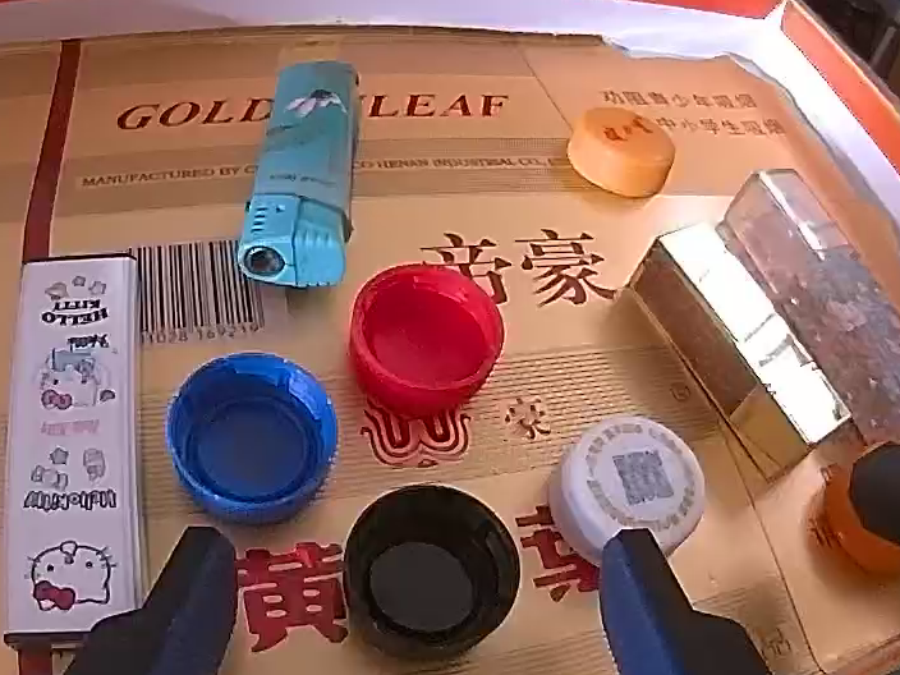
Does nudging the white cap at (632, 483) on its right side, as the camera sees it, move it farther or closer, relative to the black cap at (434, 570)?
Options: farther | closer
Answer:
closer
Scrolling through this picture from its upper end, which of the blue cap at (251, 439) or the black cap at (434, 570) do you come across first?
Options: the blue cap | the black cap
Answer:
the blue cap
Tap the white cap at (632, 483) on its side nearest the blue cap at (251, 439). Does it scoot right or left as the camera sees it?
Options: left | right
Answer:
right
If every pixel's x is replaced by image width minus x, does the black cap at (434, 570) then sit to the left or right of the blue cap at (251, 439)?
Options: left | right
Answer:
left
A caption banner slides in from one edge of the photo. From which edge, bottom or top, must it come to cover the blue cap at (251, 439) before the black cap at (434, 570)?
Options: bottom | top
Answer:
top
